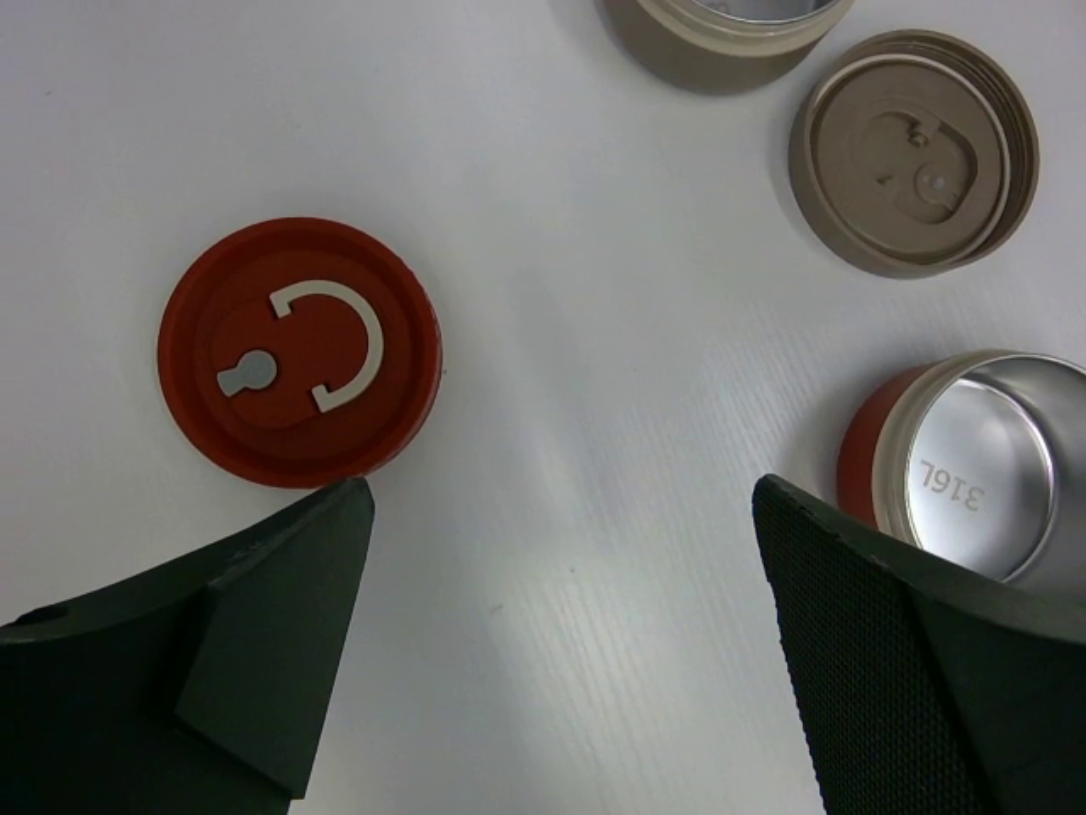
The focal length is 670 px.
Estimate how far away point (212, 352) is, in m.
0.27
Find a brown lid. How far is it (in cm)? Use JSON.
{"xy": [913, 143], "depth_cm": 31.9}
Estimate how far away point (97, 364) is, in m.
0.28
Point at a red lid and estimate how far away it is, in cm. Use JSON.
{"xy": [299, 338], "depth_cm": 27.6}
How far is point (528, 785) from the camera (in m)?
0.28
